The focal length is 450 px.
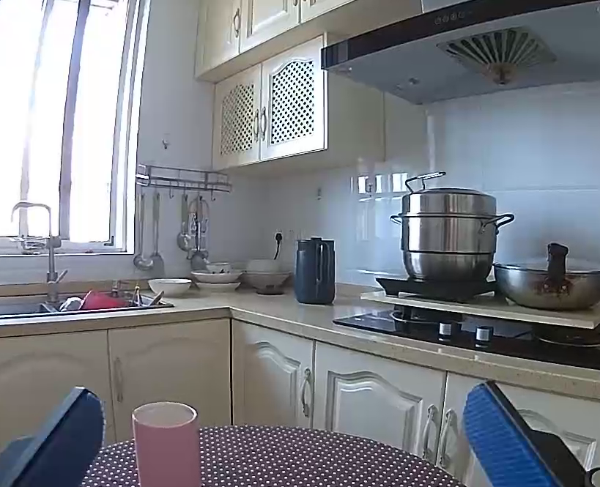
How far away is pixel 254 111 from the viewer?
5.966 ft

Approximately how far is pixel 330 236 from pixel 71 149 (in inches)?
46.18

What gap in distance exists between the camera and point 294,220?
2.10m

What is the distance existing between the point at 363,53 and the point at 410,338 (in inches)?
29.62

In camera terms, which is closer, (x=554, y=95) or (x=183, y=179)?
(x=554, y=95)

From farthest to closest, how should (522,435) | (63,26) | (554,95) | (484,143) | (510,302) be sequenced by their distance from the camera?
(63,26), (484,143), (554,95), (510,302), (522,435)

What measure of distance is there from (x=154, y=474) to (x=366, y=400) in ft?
2.20

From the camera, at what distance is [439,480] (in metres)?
0.53

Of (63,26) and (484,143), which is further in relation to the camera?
(63,26)

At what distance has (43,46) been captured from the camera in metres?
1.57

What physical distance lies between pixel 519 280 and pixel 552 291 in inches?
3.80

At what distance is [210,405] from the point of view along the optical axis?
140.8cm

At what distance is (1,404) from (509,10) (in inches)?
61.82

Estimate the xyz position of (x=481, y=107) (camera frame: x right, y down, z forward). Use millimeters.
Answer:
(611, -461, 1390)

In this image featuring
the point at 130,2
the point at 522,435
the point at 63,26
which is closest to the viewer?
the point at 522,435

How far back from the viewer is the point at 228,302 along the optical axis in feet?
5.14

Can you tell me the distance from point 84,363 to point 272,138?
1.07 metres

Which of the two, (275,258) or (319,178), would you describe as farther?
(275,258)

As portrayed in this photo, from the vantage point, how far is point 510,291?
38.13 inches

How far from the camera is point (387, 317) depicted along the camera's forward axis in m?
1.29

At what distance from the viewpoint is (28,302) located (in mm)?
1441

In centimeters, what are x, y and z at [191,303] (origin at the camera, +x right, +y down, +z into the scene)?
(-36.8, 20.3, 150.0)

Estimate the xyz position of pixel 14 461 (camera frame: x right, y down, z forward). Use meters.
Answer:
(-0.057, 0.043, 0.070)
